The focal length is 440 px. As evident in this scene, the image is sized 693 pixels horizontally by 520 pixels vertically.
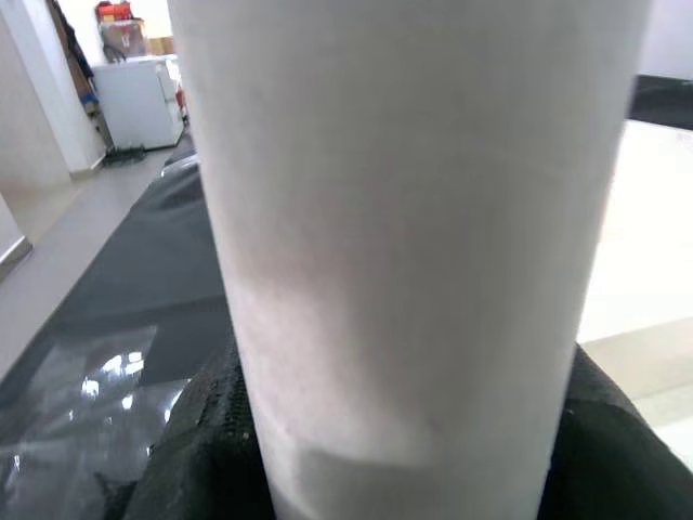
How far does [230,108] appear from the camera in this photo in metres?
0.044

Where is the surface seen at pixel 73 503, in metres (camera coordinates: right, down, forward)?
(-0.108, 0.093, 0.172)

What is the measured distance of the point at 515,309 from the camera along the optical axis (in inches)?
1.97

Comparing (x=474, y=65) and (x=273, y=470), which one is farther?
(x=273, y=470)

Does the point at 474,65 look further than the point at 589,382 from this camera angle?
No

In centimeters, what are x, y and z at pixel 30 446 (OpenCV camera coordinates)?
(-14.4, 8.3, 20.0)

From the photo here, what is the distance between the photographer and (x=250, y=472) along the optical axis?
0.202 feet

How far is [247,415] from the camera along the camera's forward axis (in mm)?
63

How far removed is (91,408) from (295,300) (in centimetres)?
21.6

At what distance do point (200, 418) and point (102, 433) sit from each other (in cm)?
17.4

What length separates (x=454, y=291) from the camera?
0.047 metres

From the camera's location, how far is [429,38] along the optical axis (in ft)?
0.121

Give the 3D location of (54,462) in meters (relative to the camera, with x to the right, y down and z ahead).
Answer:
(-0.128, 0.086, 0.191)

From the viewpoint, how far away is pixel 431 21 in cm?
3.7

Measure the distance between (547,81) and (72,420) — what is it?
0.806 ft

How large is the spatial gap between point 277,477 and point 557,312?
1.65 inches

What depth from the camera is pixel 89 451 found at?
0.193m

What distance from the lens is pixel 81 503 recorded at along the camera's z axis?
172mm

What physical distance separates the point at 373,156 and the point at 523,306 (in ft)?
0.081
